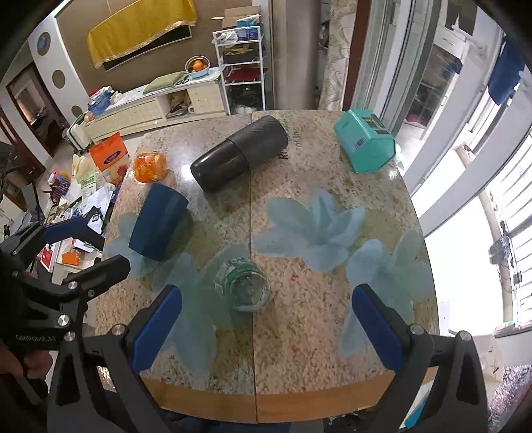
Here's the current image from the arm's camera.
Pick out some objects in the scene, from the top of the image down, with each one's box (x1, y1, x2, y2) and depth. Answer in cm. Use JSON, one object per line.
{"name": "fruit bowl", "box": [185, 56, 210, 79], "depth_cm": 117.4}
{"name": "white cabinet", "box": [85, 67, 227, 142], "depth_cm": 142.2}
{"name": "teal plastic box", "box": [334, 109, 395, 173], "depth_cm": 30.5}
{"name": "black cylindrical bottle", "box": [191, 116, 288, 192], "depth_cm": 33.2}
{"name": "orange packaging bag", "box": [89, 132, 128, 172], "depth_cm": 64.2}
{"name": "orange translucent jar", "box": [134, 153, 167, 183], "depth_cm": 34.6}
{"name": "clear glass jar", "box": [214, 257, 272, 312], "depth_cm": 29.5}

